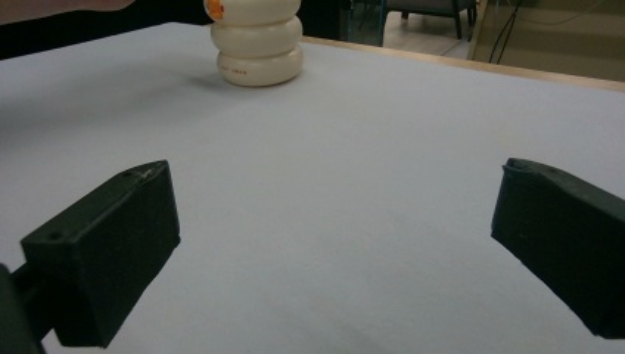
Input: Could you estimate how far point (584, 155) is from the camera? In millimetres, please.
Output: Around 236 millimetres.
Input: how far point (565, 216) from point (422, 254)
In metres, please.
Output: They're about 0.106 metres apart.
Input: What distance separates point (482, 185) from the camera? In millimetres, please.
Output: It's about 215 millimetres away.
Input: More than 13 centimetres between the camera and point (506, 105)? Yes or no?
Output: yes
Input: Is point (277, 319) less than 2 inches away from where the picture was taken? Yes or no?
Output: no
